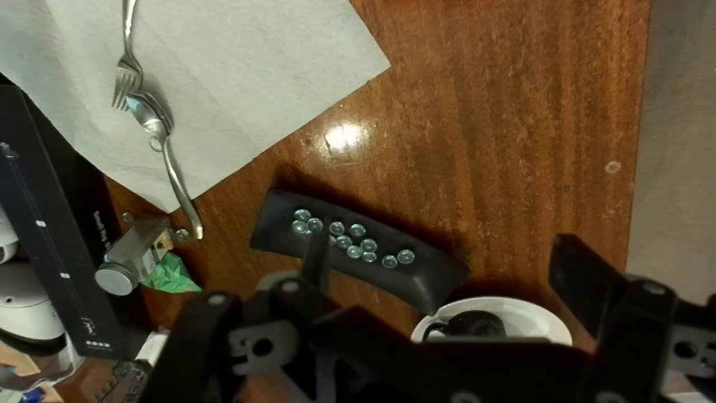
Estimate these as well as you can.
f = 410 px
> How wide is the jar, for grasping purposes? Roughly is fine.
Around 0.05m.
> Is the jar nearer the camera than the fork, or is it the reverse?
The fork.
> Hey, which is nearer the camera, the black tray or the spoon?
The spoon.
